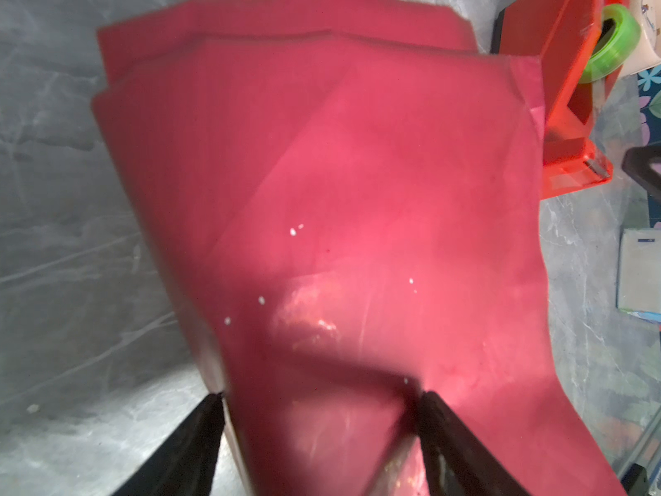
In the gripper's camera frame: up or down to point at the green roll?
Head up to aim at the green roll.
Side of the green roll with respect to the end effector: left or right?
It's right for the green roll.
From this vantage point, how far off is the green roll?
21.5cm or so.
